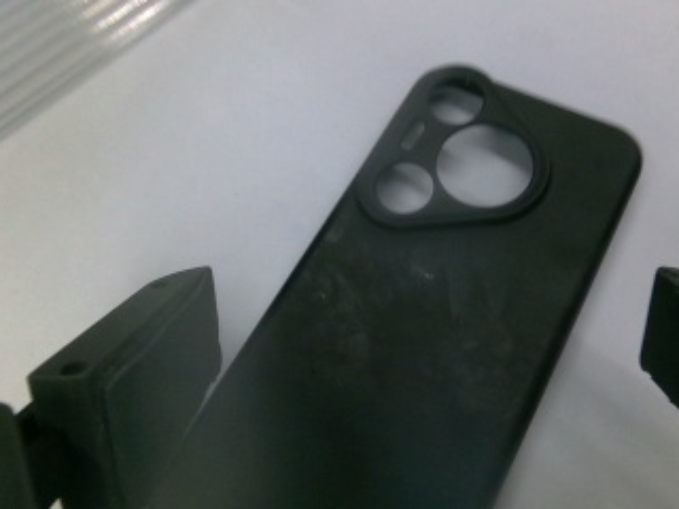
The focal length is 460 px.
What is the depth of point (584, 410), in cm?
12.1
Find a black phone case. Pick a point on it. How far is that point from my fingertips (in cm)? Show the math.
Where the fingertips would meet: at (424, 281), depth ≈ 11.2 cm
Black phone case: at (370, 408), depth ≈ 11.7 cm
Forward = object depth − fingertip depth = 11.7 − 11.2 = 0.5 cm
Right of the fingertips ≈ -1.3 cm
Down from the fingertips ≈ 3.3 cm
Straight-line distance = √(forward² + right² + down²) = √(0.5² + (-1.3)² + 3.3²) = 3.6 cm
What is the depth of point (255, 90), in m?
0.170
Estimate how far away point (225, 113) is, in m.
0.168
